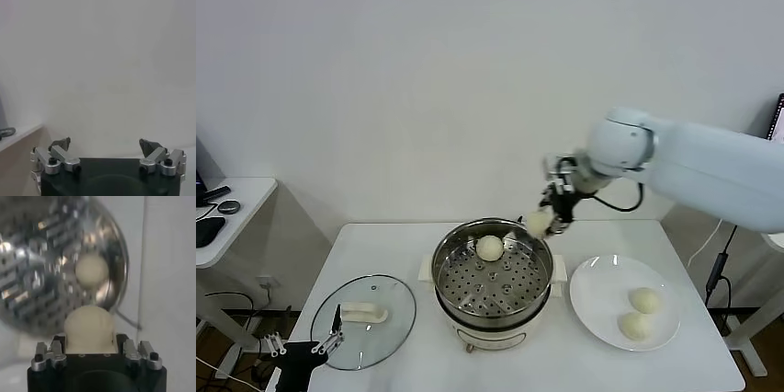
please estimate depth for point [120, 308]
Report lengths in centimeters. Roughly 60.6 cm.
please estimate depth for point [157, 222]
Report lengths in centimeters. Roughly 68.7 cm.
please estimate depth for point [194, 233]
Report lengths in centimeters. Roughly 66.0 cm.
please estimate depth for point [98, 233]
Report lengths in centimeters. Roughly 39.7 cm.
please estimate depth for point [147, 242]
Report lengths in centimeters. Roughly 68.1 cm.
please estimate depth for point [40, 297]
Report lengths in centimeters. Roughly 36.0 cm.
